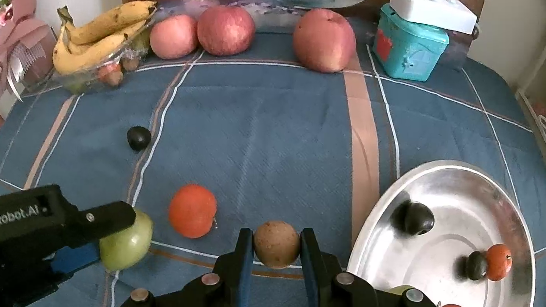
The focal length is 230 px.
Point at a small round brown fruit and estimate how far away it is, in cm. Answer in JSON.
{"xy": [277, 244], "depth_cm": 10.5}
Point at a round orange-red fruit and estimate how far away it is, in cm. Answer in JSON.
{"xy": [193, 216], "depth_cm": 15.1}
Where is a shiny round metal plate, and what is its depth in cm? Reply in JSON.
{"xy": [446, 180], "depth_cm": 16.7}
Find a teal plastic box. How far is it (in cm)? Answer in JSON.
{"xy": [408, 48], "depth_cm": 21.0}
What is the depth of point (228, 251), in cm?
16.7
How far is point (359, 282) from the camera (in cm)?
7.2
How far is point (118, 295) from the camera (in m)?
0.147
